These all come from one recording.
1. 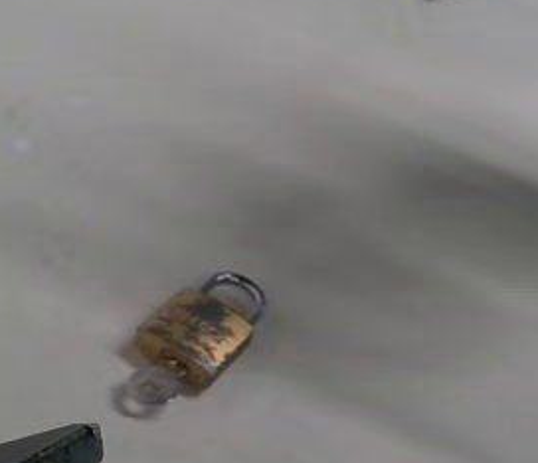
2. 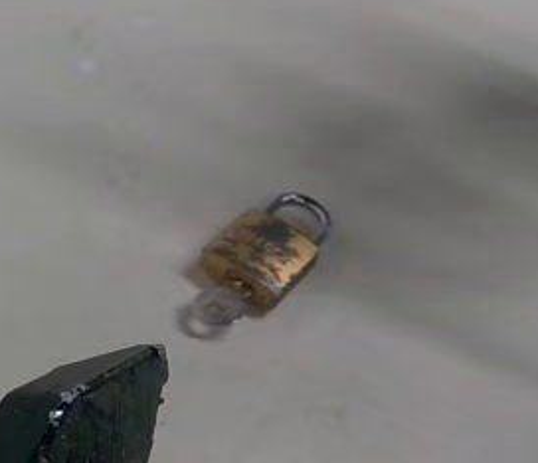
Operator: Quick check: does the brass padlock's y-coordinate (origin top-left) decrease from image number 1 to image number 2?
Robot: yes
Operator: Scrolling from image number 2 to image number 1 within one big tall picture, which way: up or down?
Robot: up
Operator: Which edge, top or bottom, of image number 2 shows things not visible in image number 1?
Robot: bottom
